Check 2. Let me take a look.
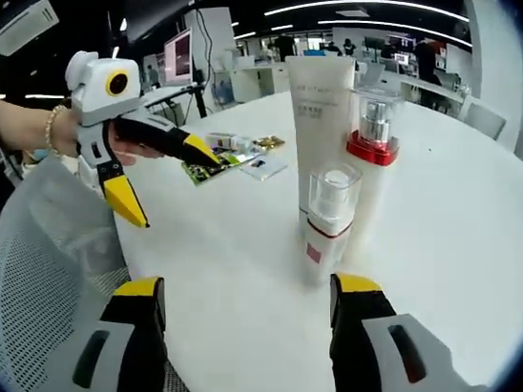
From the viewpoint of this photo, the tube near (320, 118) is 150 millimetres away.
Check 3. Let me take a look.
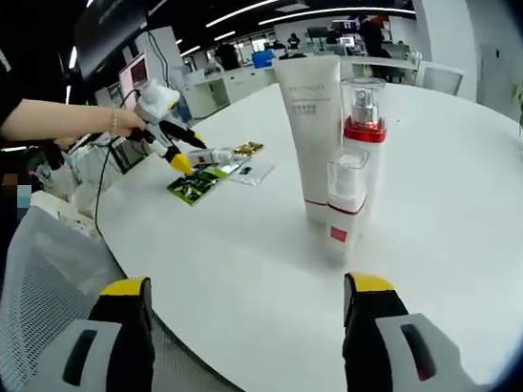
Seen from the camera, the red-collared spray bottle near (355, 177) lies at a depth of 129 millimetres.
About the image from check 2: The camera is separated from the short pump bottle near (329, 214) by 125 millimetres.
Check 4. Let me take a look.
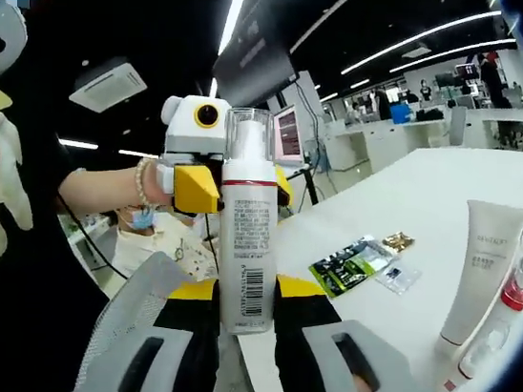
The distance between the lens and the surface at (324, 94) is 4827 millimetres.
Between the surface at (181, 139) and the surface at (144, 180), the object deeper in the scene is the surface at (144, 180).
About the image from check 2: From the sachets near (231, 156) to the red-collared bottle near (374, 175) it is 318 millimetres.
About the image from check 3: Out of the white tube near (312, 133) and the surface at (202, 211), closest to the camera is the white tube near (312, 133).
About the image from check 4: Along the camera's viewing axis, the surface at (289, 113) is 748 millimetres out.
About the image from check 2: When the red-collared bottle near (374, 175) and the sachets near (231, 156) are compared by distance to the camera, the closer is the red-collared bottle.
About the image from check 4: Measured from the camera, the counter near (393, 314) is 207 millimetres away.
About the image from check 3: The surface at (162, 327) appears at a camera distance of 178 millimetres.
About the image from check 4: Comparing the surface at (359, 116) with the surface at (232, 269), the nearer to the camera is the surface at (232, 269).
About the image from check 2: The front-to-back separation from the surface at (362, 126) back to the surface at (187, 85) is 541 millimetres.
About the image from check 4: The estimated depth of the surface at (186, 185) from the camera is 113 millimetres.
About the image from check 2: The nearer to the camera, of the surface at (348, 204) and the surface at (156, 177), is the surface at (348, 204).
